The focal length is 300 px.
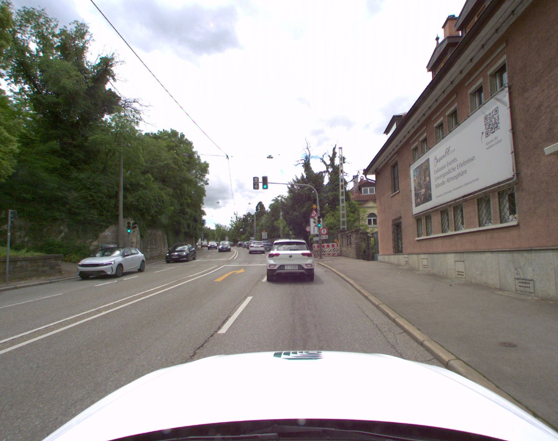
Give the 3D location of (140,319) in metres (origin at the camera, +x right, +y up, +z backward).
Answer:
(-2.87, -2.05, -6.22)

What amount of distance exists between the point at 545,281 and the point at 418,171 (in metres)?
6.82

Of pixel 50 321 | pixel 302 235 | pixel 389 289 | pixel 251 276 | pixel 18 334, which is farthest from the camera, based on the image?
pixel 302 235

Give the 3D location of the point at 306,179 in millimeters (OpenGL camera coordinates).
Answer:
(3519, 4929, -36520)

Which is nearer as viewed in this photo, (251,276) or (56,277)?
(251,276)

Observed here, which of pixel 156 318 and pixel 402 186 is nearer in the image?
pixel 156 318

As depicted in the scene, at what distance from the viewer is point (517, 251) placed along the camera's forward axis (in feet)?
20.6

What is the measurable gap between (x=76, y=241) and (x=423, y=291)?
23011mm

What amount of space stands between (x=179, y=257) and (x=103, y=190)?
7110 mm

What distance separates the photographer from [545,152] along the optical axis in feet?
16.9

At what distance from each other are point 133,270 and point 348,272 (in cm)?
1110

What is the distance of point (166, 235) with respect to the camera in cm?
3398

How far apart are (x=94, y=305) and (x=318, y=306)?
587 centimetres

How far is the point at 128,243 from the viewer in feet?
79.6

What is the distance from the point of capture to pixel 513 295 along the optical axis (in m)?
6.13

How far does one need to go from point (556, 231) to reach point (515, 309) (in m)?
1.69

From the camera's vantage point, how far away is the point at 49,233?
2091 centimetres

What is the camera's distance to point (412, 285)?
841 centimetres

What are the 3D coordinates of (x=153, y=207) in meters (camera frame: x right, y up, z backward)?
(-11.07, 1.06, -27.07)

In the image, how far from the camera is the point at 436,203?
33.1 ft

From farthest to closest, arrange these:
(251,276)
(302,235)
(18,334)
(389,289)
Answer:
(302,235) > (251,276) > (389,289) > (18,334)

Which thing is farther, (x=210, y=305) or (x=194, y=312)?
(x=210, y=305)

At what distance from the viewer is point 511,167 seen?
21.2 feet
